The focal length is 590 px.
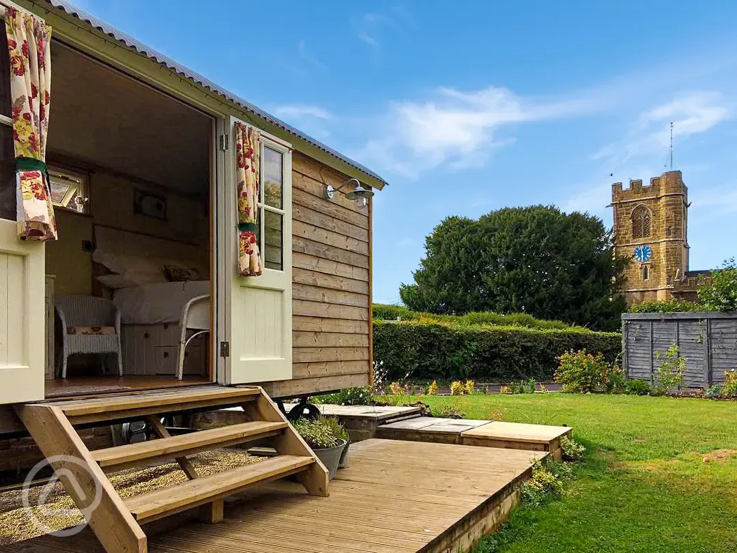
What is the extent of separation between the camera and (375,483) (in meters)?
3.88

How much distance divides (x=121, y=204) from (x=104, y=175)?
34 centimetres

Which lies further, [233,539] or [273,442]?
[273,442]

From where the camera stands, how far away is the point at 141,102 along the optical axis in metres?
4.32

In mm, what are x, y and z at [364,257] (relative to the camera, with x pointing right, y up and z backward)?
(-43, 181, -5660)

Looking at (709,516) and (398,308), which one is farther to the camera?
(398,308)

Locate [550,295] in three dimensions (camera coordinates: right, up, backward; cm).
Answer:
(785, -84, -2530)

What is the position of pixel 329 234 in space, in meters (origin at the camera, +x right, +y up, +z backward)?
(-0.34, 0.36, -5.08)

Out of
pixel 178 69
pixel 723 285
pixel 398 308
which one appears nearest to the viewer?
pixel 178 69

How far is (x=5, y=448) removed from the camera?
4.68m

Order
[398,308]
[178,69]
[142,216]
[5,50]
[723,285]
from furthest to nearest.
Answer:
[398,308], [723,285], [142,216], [178,69], [5,50]

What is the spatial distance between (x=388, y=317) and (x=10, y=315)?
1465cm

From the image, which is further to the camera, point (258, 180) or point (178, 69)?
point (258, 180)

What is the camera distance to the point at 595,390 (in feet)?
36.2

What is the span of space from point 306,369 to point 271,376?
537 millimetres

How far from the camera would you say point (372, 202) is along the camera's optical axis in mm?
5828

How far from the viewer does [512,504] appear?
3.92m

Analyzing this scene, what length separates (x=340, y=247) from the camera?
17.2 feet

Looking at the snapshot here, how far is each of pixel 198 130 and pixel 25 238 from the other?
2.54 m

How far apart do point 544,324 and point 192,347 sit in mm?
15086

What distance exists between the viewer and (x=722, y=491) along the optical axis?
4340 mm

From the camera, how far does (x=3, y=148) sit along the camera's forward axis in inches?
103

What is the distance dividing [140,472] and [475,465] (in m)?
2.82
